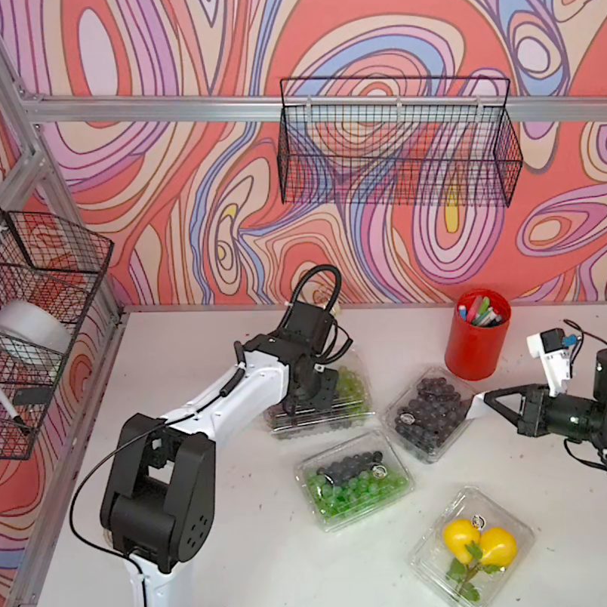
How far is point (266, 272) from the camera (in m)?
1.19
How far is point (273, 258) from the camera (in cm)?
116.9
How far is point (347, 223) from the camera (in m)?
1.11
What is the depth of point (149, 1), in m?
0.81
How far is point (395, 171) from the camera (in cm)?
102.5
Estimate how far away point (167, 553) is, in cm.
52.0
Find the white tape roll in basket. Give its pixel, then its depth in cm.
(32, 324), 75.4 cm
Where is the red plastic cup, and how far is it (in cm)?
(479, 326), 104.7 cm
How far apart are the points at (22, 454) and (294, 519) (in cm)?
41.4
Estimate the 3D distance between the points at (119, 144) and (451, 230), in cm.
63.8
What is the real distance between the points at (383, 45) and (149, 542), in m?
0.77
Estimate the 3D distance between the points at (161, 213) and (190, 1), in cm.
38.4
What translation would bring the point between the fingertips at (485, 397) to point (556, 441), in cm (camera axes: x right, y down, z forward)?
8.3, 5.6, -6.7
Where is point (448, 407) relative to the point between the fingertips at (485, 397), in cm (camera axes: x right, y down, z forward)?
-2.6, 2.9, 16.3
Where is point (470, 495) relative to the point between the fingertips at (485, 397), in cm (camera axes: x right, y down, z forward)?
-0.8, 16.2, 6.3
